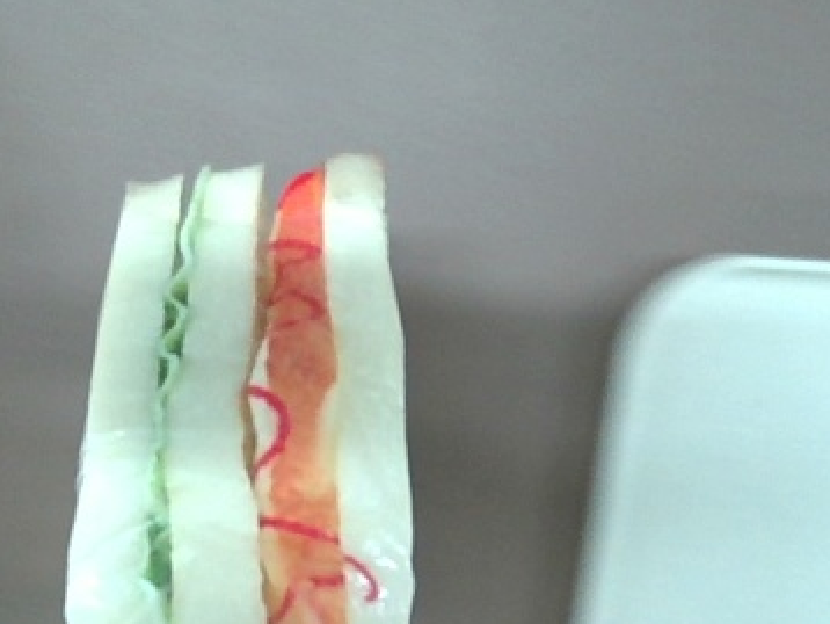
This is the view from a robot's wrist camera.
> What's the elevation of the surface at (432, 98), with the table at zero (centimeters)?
About 0.0 cm
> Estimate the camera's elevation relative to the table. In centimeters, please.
About 29.6 cm
